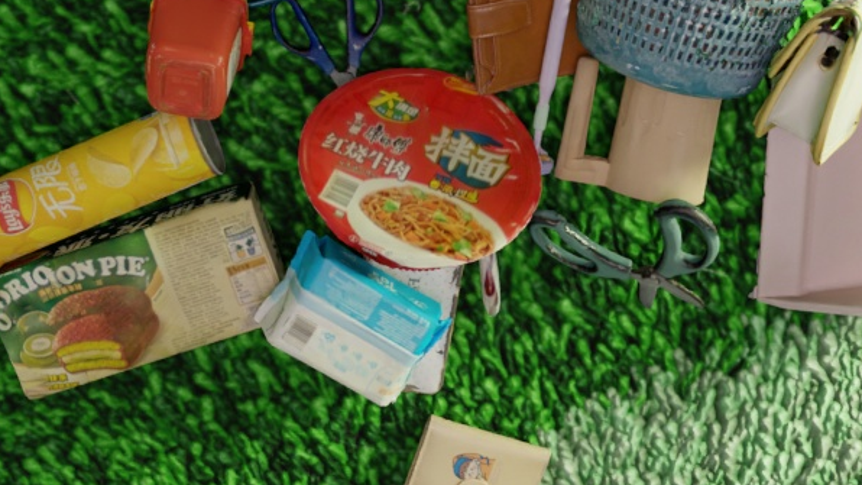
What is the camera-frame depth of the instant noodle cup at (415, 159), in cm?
105.6
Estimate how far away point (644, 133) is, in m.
1.043
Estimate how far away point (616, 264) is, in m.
1.085
